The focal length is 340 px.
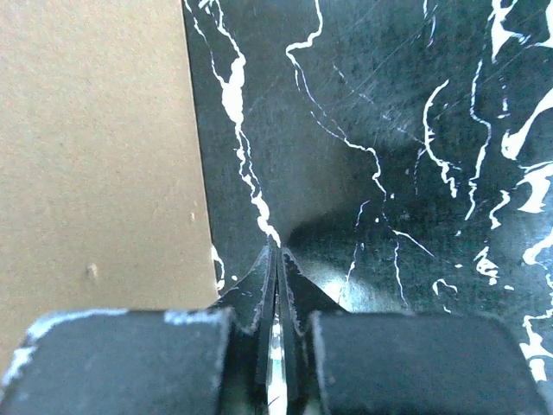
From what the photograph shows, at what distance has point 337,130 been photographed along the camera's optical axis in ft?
0.45

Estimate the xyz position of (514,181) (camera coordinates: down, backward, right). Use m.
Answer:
(-0.010, -0.113, 0.079)

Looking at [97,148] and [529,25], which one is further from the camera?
[97,148]

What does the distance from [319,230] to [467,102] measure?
7.4cm

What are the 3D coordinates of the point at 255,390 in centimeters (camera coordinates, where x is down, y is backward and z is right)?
(3.2, -6.1, -0.4)

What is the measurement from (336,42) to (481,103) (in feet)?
0.18

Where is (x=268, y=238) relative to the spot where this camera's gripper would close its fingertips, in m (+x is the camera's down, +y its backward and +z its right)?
(-0.007, -0.013, -0.004)

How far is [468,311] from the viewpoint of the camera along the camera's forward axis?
128mm

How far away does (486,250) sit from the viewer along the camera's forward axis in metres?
0.12

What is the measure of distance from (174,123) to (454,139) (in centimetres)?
11.6

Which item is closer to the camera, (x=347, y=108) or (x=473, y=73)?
(x=473, y=73)

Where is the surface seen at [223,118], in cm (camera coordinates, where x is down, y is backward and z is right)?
(-4.3, -15.8, -2.6)

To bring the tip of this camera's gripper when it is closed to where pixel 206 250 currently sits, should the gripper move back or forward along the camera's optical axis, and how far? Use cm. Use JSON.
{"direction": "forward", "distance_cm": 2.4}

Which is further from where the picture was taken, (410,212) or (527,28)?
(410,212)

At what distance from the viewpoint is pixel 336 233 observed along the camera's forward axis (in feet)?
0.48

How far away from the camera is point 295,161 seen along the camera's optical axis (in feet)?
0.48

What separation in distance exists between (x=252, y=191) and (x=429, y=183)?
0.251 feet

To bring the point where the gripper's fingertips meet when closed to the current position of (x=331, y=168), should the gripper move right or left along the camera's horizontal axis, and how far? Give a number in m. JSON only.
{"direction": "right", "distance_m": 0.023}

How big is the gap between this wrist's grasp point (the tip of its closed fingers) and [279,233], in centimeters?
1.3

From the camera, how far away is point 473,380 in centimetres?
3.0

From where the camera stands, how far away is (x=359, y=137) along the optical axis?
132 millimetres

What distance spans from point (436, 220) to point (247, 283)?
0.07 metres

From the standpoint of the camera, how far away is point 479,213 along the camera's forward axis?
119 millimetres

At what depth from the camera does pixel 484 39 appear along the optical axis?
0.11 metres

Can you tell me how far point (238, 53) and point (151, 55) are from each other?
38 millimetres
